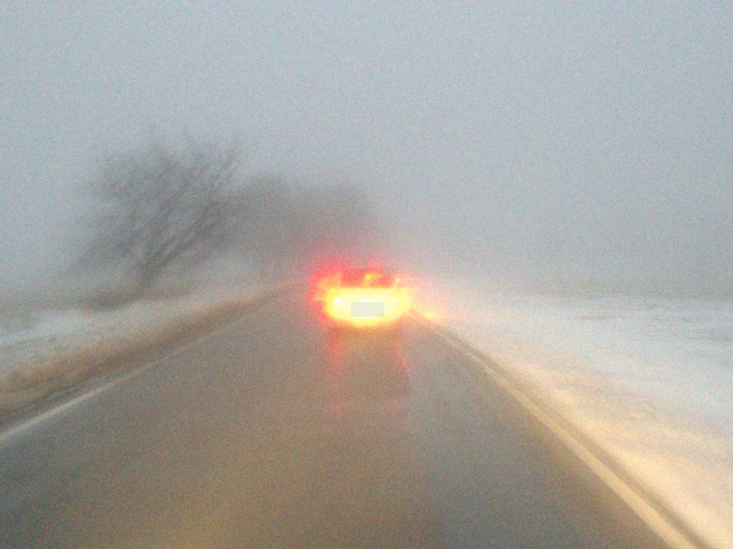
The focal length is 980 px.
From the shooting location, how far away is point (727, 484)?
663 cm

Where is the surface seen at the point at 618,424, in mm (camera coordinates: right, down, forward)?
(2303, 1308, 8922)

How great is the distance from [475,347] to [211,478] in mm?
11116

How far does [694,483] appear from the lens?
6.69 meters

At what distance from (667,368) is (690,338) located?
794 centimetres

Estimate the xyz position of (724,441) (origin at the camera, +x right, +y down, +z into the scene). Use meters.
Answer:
(3.16, 1.41, 8.55)

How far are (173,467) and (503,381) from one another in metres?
5.87

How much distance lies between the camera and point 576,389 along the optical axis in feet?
38.2

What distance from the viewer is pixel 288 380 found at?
12761 millimetres

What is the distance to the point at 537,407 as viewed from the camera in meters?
10.2

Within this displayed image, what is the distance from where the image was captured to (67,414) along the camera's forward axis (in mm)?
10081

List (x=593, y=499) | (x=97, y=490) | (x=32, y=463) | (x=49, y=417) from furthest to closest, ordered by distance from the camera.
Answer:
(x=49, y=417) > (x=32, y=463) > (x=97, y=490) > (x=593, y=499)

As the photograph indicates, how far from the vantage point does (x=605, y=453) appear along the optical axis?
7.64 metres

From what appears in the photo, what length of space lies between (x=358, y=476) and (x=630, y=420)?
10.5 ft

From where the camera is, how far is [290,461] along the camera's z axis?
7.51 metres

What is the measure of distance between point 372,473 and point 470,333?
1362 cm

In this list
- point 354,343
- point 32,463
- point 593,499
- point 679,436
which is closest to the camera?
point 593,499

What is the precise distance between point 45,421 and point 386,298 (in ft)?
38.9

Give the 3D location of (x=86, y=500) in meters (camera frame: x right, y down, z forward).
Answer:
(-1.84, 1.41, 6.60)

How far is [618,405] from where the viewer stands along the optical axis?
1063cm

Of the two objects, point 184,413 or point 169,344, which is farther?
point 169,344

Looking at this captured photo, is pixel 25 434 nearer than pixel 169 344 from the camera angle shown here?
Yes

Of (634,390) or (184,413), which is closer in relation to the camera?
(184,413)
